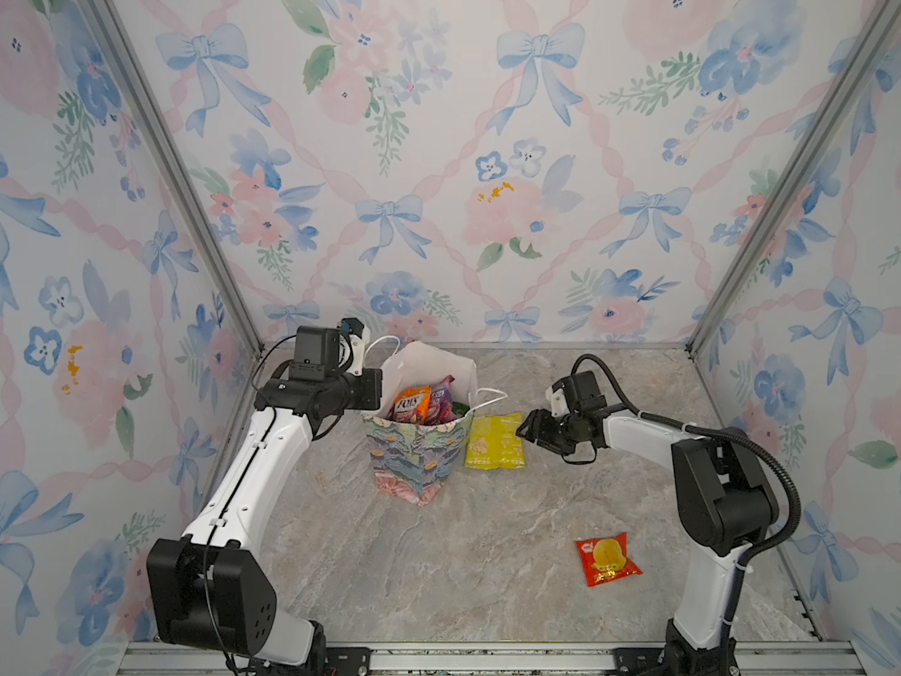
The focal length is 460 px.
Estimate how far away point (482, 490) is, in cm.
97.4
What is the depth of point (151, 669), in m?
0.774
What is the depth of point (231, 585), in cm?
41.4
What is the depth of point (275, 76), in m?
0.792
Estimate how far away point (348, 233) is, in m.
1.022
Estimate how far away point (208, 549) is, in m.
0.425
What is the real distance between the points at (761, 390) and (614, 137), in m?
0.629
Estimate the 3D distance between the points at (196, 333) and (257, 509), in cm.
68.9
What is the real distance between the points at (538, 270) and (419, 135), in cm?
40.2
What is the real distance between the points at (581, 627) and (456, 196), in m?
0.859
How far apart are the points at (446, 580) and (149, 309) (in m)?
0.737
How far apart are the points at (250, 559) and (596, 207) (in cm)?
92.7
